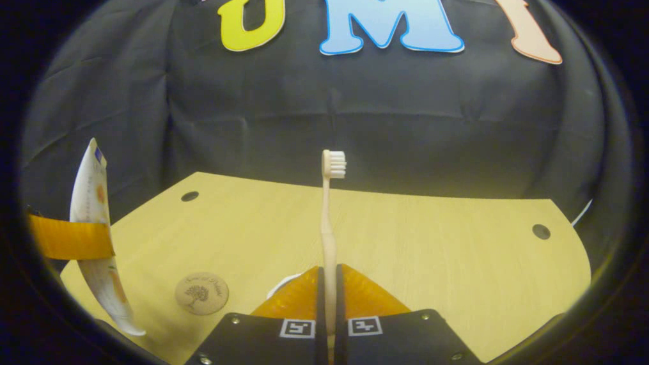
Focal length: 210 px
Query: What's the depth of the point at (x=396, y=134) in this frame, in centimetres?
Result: Roughly 45.2 cm.
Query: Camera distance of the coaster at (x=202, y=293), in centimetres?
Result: Roughly 21.8 cm.
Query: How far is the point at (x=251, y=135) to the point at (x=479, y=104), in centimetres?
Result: Roughly 65.6 cm.
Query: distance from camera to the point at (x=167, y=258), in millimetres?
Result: Roughly 272 mm.
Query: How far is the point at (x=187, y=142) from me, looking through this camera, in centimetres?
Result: Roughly 76.2 cm.
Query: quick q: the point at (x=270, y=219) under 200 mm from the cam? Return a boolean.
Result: False
